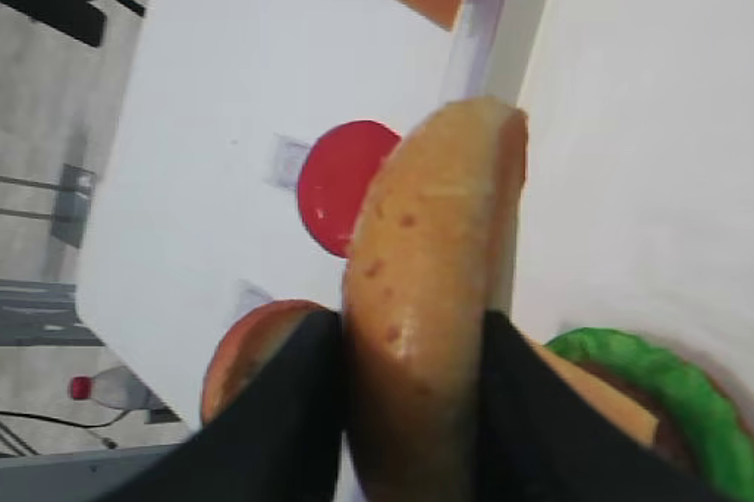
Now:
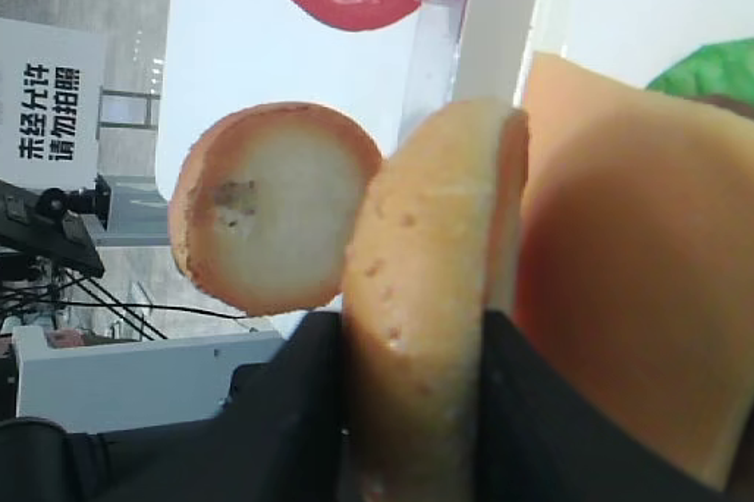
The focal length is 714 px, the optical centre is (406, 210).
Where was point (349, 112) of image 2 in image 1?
[311, 291]
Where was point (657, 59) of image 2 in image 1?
[553, 314]
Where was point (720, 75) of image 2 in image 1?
[595, 345]
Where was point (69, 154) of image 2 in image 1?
out of view
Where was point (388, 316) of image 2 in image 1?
moved
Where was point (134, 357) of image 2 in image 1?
[6, 471]
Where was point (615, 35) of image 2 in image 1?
[526, 292]
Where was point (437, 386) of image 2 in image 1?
moved
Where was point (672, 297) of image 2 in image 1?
hidden
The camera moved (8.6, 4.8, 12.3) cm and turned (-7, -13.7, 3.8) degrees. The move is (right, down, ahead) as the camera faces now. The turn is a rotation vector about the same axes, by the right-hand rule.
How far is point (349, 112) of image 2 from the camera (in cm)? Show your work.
Same point in image 1: (311, 291)
Lens distortion: small
Corrected for the turn = (311, 291) rotated by (7, 13.7, -3.8) degrees = (485, 203)
Parallax in x = 485 − 349 = 136 px
Pixels from centre = 485 − 406 = 79 px
Depth = (focal length × move right − pixels from centre × move ahead) / parallax = (714 × 8.6 − 79 × 12.3) / 136 = (6140.4 − 971.7) / 136 = 5168.7 / 136 = 38.0 cm
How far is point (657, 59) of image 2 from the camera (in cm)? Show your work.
Same point in image 1: (553, 314)
Lens distortion: small
Corrected for the turn = (553, 314) rotated by (7, 13.7, -3.8) degrees = (746, 214)
Parallax in y = 214 − 59 = 155 px
Pixels from centre = 214 − 210 = 4 px
Depth = (focal length × move down − pixels from centre × move ahead) / parallax = (714 × 4.8 − 4 × 12.3) / 155 = (3427.2 − 49.2) / 155 = 3378 / 155 = 21.8 cm
